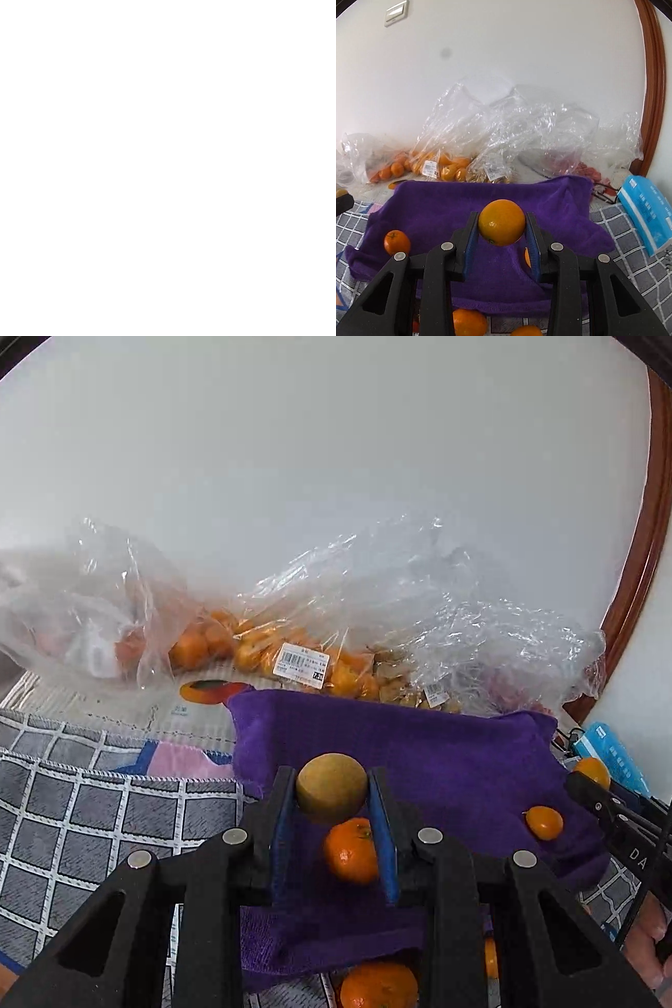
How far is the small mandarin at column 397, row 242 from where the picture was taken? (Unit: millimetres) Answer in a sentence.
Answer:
The small mandarin at column 397, row 242 sits about 164 mm away.
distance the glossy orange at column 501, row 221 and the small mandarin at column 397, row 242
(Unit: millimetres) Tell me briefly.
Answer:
Around 172 mm, point to point.
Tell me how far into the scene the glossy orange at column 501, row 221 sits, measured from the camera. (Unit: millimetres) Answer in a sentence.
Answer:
The depth is 98 mm.
